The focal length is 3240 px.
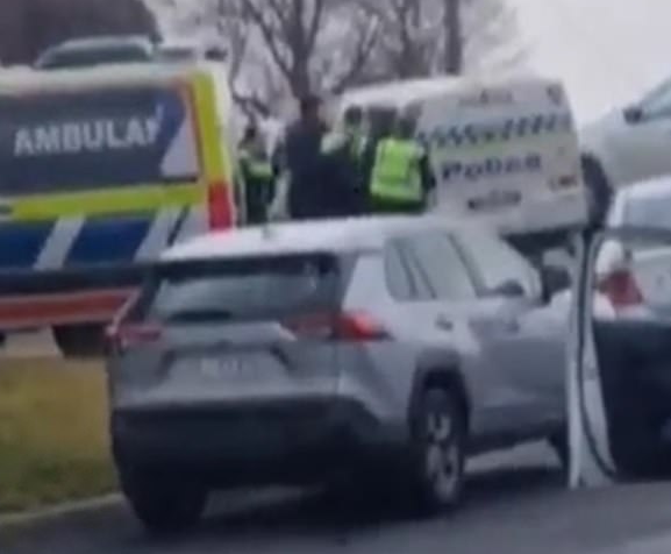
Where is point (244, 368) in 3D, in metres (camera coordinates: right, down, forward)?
(-0.46, 0.46, 16.27)

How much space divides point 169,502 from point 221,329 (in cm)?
119

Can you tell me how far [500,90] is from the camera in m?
31.0

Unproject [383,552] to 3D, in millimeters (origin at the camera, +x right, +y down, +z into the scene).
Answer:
(233, 1343, 15830)

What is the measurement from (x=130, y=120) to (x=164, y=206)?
68cm

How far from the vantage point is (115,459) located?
16.7 meters

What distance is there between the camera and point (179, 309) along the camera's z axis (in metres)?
16.6

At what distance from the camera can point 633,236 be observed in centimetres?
1107

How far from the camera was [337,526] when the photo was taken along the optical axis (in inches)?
673

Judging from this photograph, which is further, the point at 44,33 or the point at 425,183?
the point at 44,33

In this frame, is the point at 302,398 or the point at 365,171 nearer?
the point at 302,398

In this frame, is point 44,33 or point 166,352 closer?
point 166,352

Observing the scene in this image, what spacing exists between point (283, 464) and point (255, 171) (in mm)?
12971

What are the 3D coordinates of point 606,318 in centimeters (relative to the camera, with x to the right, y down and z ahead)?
(94, 14, 1127)

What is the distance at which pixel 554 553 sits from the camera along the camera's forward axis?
15354mm

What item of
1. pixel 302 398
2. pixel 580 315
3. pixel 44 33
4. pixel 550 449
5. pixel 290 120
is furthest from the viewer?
pixel 44 33

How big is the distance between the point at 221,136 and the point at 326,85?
30318mm

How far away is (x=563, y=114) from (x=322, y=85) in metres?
22.9

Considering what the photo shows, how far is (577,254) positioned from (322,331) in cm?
496

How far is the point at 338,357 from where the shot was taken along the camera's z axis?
16297 millimetres

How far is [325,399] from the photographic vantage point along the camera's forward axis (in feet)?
53.2

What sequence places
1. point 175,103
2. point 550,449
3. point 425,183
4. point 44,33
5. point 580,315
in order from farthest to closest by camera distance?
point 44,33 > point 425,183 > point 175,103 > point 550,449 > point 580,315

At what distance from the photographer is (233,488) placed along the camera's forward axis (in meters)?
16.6
